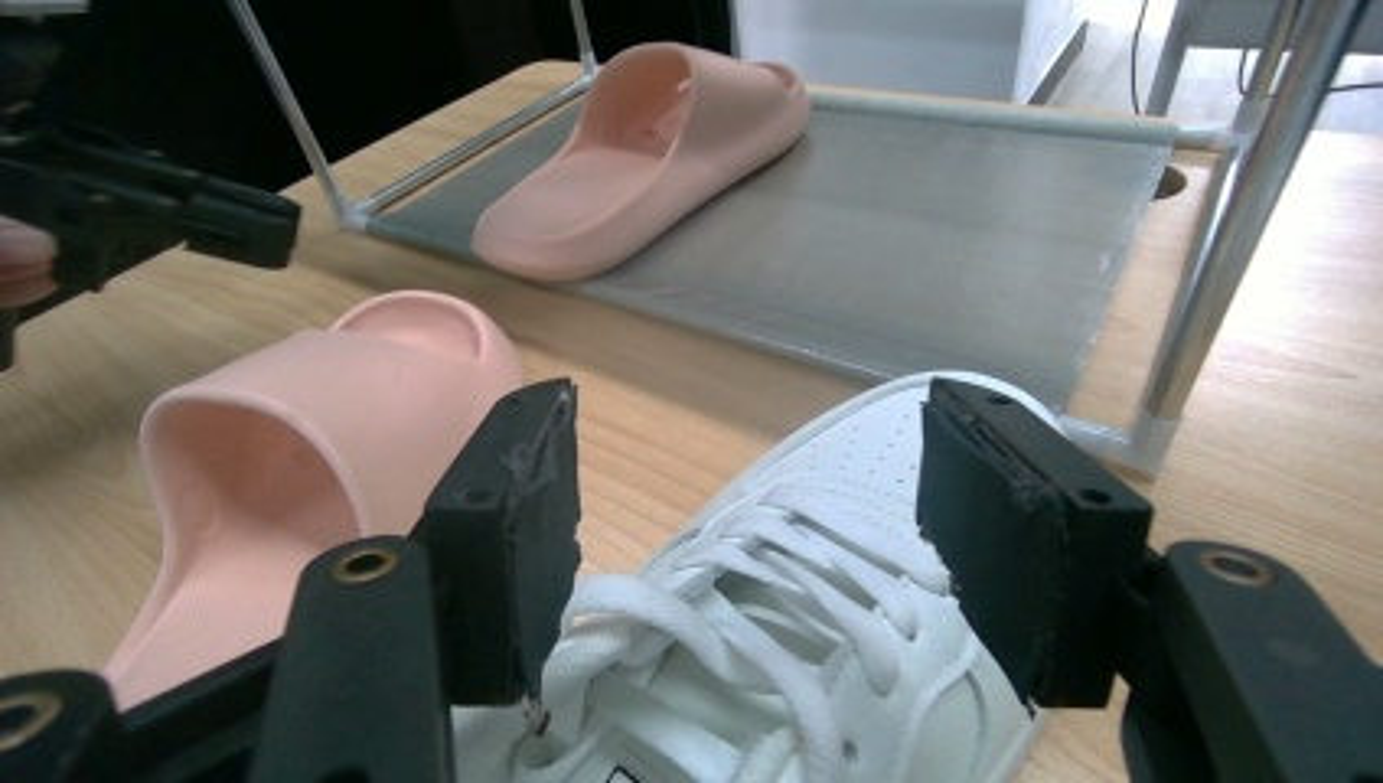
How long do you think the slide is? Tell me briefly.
That's around 8.0 inches.
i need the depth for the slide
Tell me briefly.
16.6 inches, roughly.
